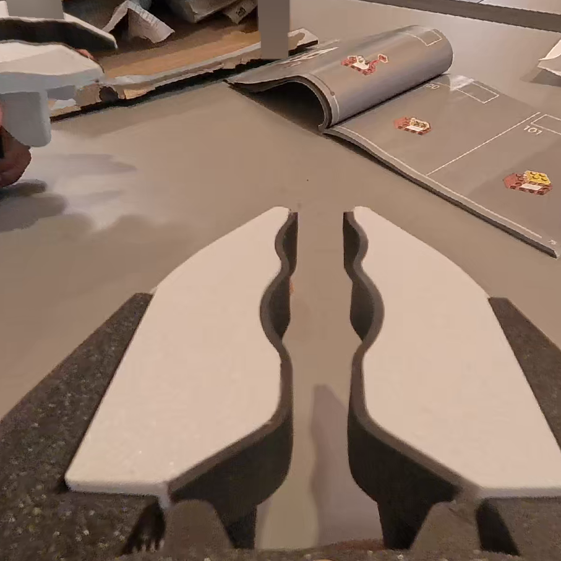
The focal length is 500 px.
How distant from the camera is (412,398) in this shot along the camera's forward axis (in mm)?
75

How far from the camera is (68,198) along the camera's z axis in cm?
35.1

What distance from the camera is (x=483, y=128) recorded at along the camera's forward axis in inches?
12.93

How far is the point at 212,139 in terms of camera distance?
1.255 ft

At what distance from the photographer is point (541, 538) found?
58mm

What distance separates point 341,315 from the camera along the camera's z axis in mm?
234

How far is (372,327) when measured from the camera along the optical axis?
0.088 meters

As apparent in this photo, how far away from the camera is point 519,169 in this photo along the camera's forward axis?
289mm

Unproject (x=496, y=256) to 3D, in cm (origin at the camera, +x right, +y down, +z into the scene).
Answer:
(11.1, -1.3, 24.4)

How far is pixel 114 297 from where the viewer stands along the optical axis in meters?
0.270
